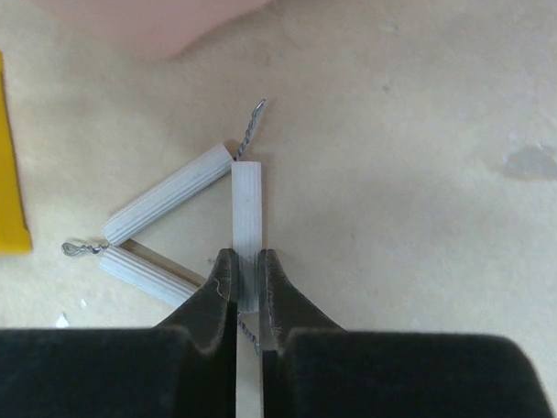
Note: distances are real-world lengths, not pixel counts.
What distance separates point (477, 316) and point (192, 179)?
121 millimetres

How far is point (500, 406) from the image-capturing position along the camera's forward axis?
0.031 m

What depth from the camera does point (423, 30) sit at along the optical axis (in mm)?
153

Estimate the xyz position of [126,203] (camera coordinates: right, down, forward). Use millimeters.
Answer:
(-59, -2, 150)

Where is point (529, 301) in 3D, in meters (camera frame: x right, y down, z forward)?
(0.097, 0.036, 0.158)

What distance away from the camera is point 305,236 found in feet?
0.504

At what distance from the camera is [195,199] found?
15.1 centimetres

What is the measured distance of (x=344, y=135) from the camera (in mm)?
153

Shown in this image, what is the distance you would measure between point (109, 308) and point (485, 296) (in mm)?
146

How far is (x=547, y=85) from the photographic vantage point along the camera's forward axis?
15.6 cm

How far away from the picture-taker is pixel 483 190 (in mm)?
156

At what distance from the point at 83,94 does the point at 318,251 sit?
108mm

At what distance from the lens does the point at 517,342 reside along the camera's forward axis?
0.520ft

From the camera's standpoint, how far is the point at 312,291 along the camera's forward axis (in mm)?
155

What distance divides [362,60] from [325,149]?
36 millimetres

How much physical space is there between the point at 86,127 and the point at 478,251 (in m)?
0.158

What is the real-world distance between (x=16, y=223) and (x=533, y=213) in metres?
0.197

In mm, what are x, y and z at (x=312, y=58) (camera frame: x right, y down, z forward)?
(13, -57, 152)
